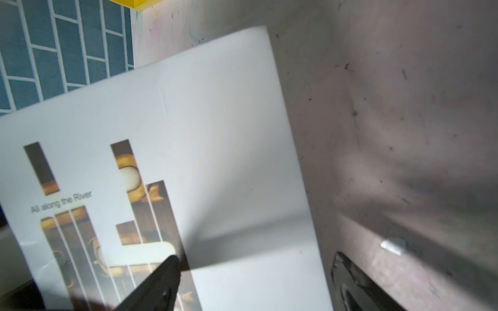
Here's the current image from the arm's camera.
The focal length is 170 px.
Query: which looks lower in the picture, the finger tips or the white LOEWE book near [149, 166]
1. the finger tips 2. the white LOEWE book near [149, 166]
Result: 1
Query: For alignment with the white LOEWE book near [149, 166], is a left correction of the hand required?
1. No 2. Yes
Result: 2
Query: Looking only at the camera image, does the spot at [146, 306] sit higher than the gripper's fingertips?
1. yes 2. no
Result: 2
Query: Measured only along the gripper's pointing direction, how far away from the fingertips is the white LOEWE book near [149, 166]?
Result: 0.018 meters
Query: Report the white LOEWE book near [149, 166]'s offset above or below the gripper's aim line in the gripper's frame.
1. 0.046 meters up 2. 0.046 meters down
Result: 1
